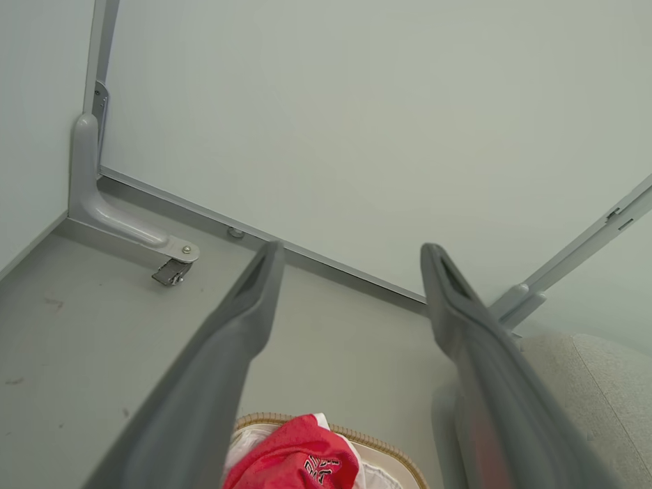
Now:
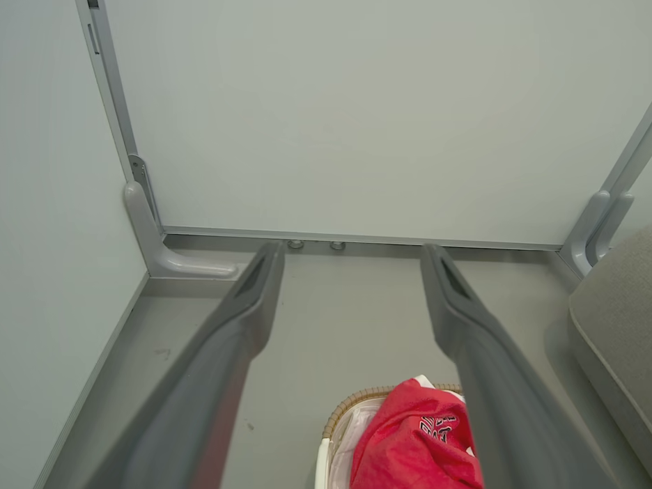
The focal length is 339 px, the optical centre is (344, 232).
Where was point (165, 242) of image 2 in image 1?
[98, 184]
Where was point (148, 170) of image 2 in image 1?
[108, 103]
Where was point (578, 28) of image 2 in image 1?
[557, 145]
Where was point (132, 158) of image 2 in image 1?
[97, 86]
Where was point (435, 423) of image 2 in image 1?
[319, 464]
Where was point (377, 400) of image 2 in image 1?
[270, 426]
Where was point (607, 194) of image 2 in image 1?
[526, 288]
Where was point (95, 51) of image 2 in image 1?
out of view
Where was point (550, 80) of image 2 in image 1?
[519, 178]
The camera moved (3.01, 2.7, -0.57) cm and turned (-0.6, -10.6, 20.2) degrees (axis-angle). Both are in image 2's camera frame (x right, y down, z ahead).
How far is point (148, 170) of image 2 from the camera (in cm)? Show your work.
Match in image 1: (108, 103)
Lens distortion: too large to triangulate
Depth ≈ 63.8 cm
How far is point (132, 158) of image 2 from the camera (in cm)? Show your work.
Match in image 1: (97, 86)
Lens distortion: too large to triangulate
Depth ≈ 61.7 cm
